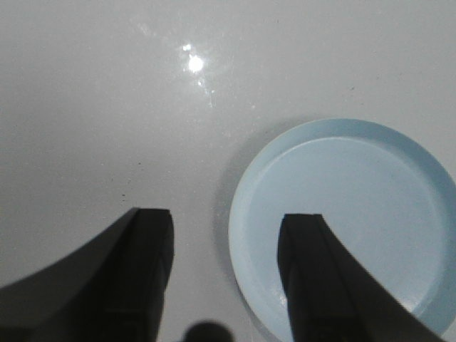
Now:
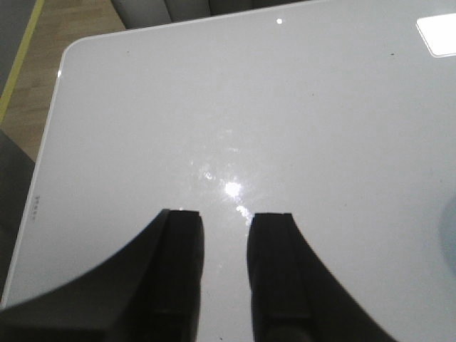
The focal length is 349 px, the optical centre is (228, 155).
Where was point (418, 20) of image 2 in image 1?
out of view
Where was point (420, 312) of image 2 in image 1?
[435, 241]
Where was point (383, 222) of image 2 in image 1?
[403, 115]
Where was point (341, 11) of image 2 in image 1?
out of view
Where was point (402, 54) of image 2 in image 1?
out of view
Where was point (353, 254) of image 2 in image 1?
[354, 159]
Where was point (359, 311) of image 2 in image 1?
on the gripper
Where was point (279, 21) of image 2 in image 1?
out of view
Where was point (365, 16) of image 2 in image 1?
out of view
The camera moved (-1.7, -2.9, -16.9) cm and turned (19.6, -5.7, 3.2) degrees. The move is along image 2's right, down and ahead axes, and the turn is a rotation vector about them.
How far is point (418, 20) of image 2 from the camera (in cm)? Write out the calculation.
Same point in image 1: out of view, so can't triangulate
Depth by eye ≈ 65.0 cm
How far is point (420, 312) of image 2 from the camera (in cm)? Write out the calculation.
Same point in image 1: (435, 241)
Lens distortion: small
With the camera's turn undone = (435, 241) rotated by (-19.6, 5.7, -3.2) degrees = (535, 382)
Parallax in x = 535 - 420 = 115 px
Pixels from centre = 535 - 228 = 307 px
Depth = (focal length × move right - pixels from centre × move ahead) / parallax = (349 × (-1.7) - 307 × (-16.9)) / 115 = (-593.3 - (-5188.3)) / 115 = 4595 / 115 = 40.0 cm
